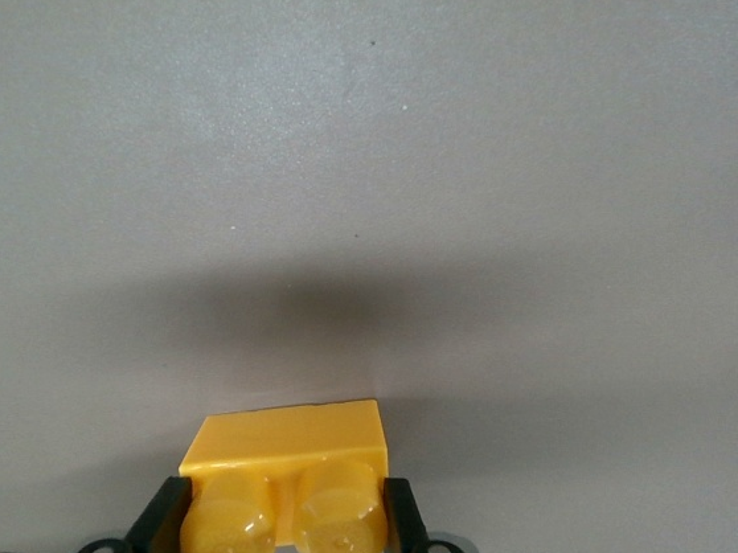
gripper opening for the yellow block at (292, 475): 5 centimetres
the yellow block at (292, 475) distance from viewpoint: 15 centimetres
